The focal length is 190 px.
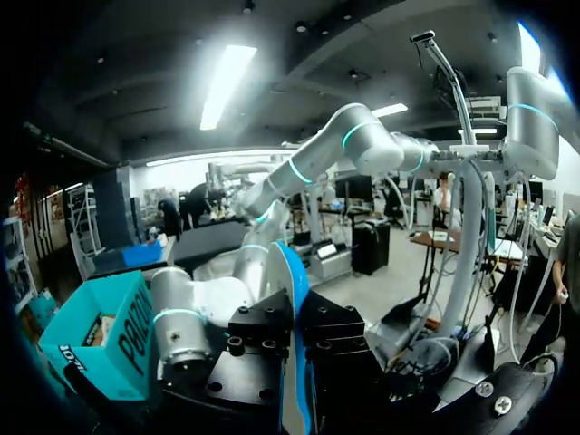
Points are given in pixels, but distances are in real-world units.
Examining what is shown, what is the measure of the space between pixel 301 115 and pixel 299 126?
65.4 centimetres

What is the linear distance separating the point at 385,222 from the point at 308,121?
3.48m

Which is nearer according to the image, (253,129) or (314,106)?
(314,106)

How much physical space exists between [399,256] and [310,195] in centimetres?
155.6

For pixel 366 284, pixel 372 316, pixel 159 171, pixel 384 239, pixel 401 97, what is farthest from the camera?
pixel 159 171

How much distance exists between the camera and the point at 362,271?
2140 mm

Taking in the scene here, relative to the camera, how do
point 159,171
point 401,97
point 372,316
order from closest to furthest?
point 372,316
point 401,97
point 159,171

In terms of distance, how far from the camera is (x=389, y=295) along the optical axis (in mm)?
1617

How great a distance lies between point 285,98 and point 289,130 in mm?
1826

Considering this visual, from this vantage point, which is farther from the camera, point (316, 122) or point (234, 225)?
point (316, 122)

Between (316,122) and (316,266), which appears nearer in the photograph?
(316,266)

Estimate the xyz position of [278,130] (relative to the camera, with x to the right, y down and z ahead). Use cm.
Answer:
(-45.9, -254.1, 482.8)

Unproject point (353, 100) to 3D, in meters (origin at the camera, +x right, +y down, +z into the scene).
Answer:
(1.210, -2.550, 3.237)

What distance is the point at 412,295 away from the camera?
1516 millimetres

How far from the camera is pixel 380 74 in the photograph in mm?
2240

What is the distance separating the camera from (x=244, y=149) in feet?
14.84

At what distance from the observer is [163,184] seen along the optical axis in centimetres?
383.1

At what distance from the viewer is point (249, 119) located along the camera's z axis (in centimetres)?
359.0

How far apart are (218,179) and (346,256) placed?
60.32 inches

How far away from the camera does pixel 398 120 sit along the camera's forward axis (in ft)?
13.47

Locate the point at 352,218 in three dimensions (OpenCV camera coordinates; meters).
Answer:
(0.670, -0.052, 2.163)

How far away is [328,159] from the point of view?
0.49m

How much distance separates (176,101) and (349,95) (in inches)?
128.43
